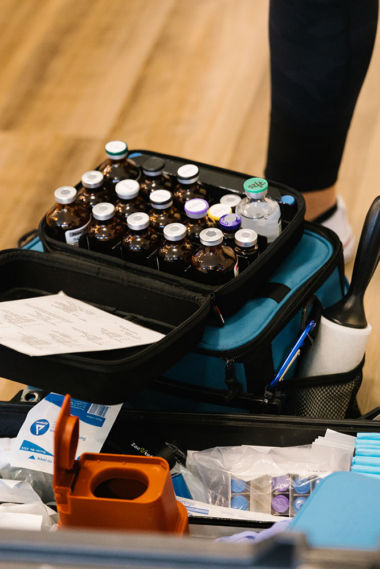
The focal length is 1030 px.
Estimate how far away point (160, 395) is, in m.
1.090
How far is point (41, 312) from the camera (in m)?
0.996
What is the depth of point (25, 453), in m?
0.995
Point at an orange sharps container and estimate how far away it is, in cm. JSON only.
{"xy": [112, 487], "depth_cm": 88.8}
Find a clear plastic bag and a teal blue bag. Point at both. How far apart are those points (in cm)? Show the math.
Clear plastic bag: pixel (265, 475), depth ≈ 101.1 cm
Teal blue bag: pixel (265, 345), depth ≈ 103.1 cm
Gap across the image ≈ 12.7 cm
Depth gap = 103.1 - 101.1 = 2.0 cm
Total distance = sqrt(gap across the image^2 + depth gap^2) = sqrt(12.7^2 + 2.0^2) = 12.9 cm
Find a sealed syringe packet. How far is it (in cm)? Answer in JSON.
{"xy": [44, 429], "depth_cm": 100.5}
